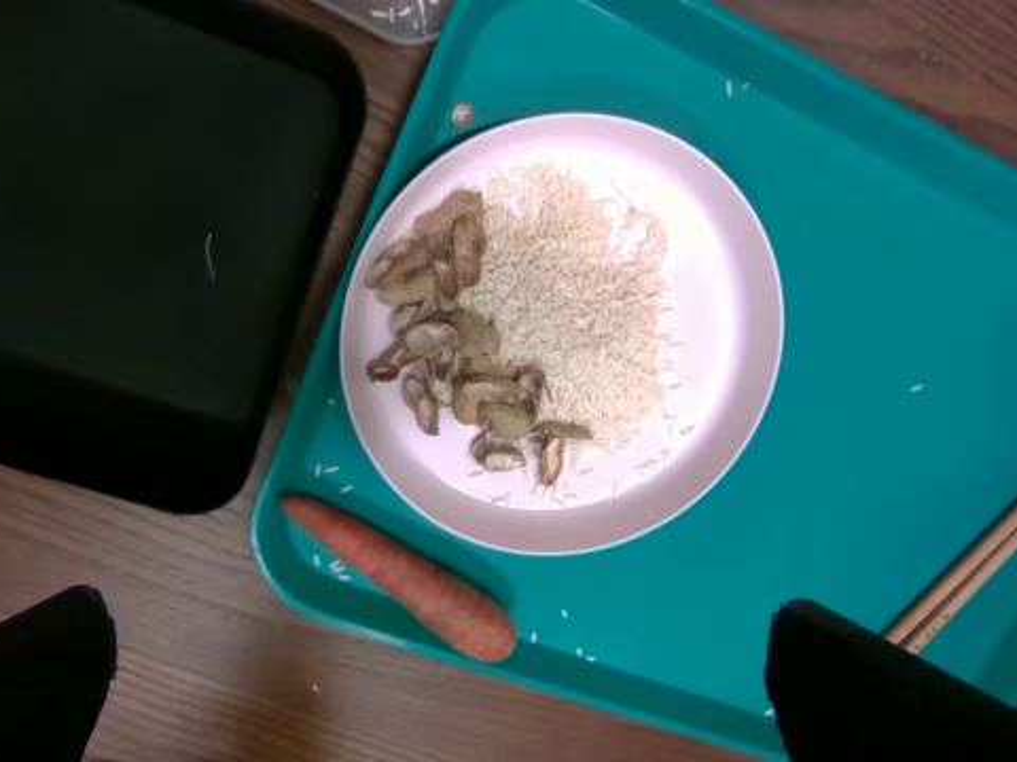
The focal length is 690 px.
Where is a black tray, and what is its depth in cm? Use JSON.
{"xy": [24, 144], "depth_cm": 26.3}
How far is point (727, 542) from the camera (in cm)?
34.0
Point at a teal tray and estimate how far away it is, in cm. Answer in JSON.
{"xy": [952, 265], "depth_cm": 31.3}
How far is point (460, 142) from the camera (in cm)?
27.8
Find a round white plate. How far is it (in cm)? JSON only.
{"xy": [621, 494], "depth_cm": 32.2}
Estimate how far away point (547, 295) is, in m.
0.287
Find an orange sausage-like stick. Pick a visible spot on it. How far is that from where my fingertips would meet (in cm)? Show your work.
Where the fingertips would meet: pixel (435, 626), depth ≈ 9.5 cm
Orange sausage-like stick: pixel (462, 614), depth ≈ 30.9 cm
Forward = object depth - fingertip depth = 30.9 - 9.5 = 21.4 cm
Right of the fingertips ≈ 1.0 cm
Down from the fingertips ≈ 7.0 cm
Straight-line distance = √(forward² + right² + down²) = √(21.4² + 1.0² + 7.0²) = 22.5 cm
